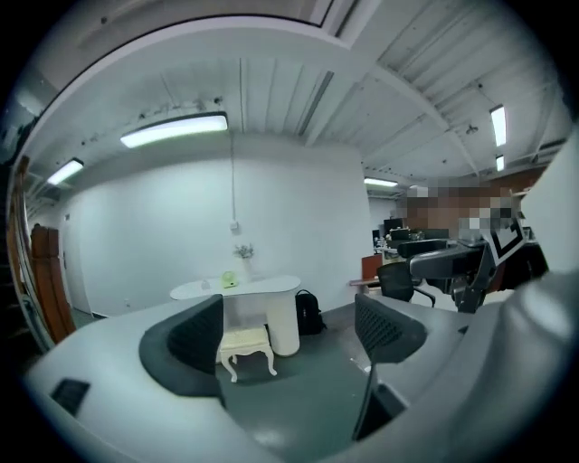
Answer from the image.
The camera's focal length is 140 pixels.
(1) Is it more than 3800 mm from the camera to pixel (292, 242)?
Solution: no
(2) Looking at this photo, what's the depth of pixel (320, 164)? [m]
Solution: 1.814 m
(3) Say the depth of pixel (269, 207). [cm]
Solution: 159.8 cm
